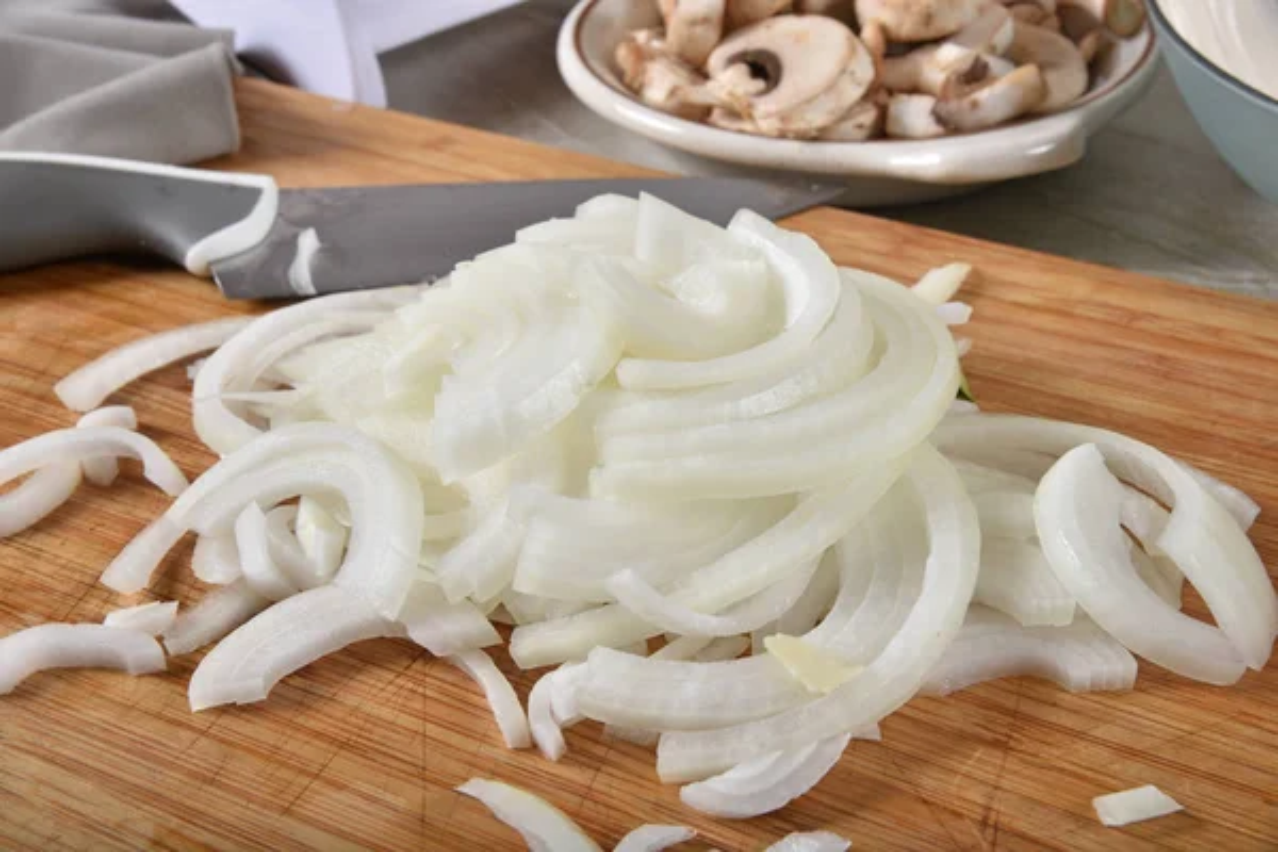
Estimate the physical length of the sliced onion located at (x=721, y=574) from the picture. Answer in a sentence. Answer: At full length, the sliced onion located at (x=721, y=574) measures close to 7.7 cm.
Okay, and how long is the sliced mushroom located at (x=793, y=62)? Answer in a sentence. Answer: Based on the photo, the length of the sliced mushroom located at (x=793, y=62) is estimated at 4.2 cm.
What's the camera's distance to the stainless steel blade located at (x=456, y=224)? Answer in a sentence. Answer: The distance from the camera to the stainless steel blade located at (x=456, y=224) comes out to 47.7 cm.
